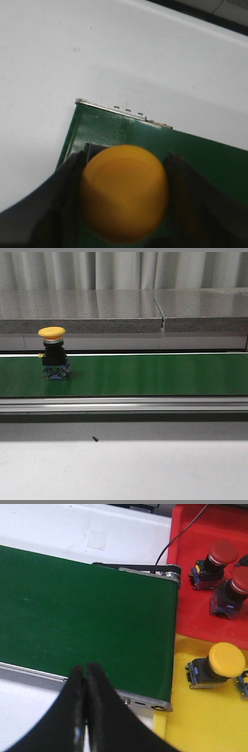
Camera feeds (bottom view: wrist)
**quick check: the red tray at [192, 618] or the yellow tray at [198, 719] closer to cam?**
the yellow tray

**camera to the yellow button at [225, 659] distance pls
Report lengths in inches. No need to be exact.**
roughly 12 inches

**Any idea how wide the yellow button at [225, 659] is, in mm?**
roughly 38 millimeters

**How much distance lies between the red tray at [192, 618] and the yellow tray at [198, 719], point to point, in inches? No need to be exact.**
roughly 5 inches

